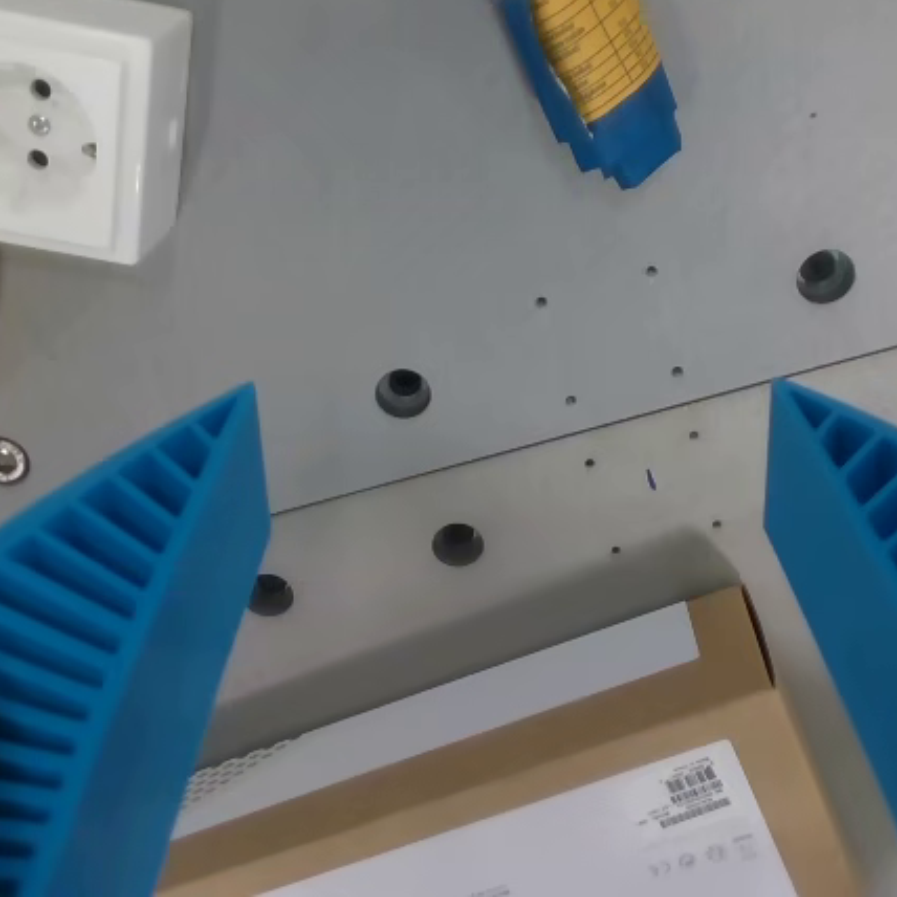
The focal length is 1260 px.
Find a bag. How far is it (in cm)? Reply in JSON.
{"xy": [585, 28], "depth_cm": 33.6}
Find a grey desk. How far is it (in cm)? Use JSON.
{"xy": [359, 187], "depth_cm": 38.7}
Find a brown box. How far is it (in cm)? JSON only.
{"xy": [669, 745], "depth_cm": 39.9}
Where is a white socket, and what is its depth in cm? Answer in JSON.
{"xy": [40, 112], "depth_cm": 34.2}
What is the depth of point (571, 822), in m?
0.408
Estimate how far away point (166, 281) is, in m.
0.399
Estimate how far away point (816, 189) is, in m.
0.390
